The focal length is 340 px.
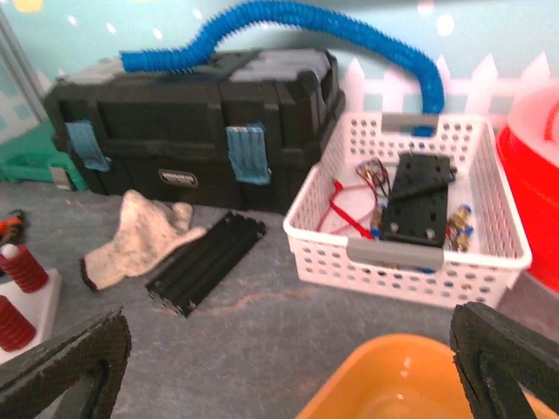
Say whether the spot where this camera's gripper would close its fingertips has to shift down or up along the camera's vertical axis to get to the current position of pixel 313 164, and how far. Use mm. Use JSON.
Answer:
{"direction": "up", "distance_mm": 83}

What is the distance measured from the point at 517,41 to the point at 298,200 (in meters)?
0.362

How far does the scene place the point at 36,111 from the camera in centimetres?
73.1

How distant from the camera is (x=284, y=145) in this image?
38.5cm

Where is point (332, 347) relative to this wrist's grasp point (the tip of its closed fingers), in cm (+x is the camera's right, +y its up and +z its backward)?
(4.9, -9.4, -21.2)

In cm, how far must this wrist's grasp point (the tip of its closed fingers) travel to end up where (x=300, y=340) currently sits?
24.1

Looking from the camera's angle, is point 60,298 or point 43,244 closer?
point 60,298

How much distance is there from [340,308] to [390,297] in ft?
0.172

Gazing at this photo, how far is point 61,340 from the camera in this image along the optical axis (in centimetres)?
7.4

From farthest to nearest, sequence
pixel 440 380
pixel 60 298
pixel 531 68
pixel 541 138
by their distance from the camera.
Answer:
pixel 531 68 → pixel 60 298 → pixel 541 138 → pixel 440 380

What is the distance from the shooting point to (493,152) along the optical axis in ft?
1.306

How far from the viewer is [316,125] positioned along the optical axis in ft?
1.281

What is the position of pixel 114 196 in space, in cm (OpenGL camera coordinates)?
(-26.5, 1.8, -55.0)

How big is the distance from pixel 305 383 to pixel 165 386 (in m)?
0.122

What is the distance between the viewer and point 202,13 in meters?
0.531

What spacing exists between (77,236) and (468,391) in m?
0.514

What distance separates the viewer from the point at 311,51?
454mm

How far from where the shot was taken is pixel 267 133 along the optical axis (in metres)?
0.379

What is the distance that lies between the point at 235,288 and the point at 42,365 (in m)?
0.314

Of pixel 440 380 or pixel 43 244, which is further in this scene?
pixel 43 244

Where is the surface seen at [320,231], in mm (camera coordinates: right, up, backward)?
(54, -30, -428)

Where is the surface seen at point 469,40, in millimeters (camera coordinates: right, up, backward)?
(256, 223, -446)

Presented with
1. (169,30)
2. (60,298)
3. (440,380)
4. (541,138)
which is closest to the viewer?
(440,380)

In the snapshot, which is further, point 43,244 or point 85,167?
point 85,167

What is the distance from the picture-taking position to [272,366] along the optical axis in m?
0.300

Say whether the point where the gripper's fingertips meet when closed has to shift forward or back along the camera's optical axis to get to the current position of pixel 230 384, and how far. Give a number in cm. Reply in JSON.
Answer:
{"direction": "forward", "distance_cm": 19.5}

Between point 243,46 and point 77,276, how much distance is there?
0.411 metres
